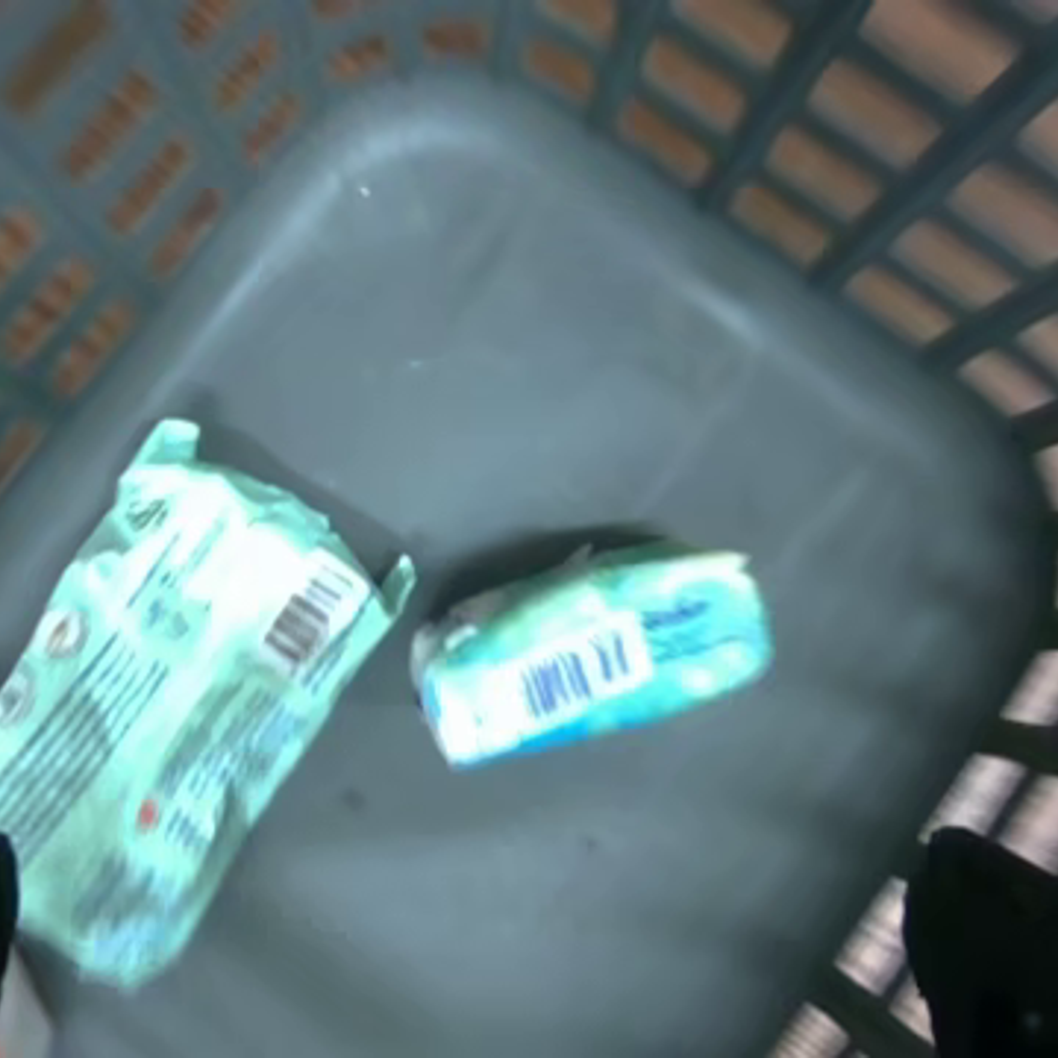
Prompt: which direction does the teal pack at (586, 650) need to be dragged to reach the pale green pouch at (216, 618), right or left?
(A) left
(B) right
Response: A

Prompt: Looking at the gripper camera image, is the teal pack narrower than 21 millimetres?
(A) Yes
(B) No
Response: B

